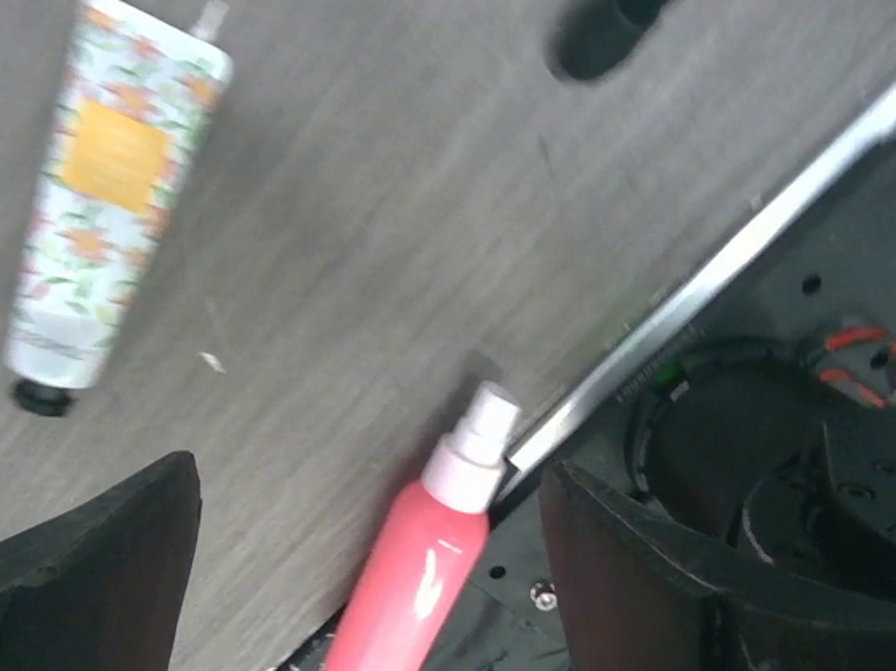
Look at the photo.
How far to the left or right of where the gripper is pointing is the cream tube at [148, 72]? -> 5.8 cm to the left
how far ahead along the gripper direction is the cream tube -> ~9.7 cm
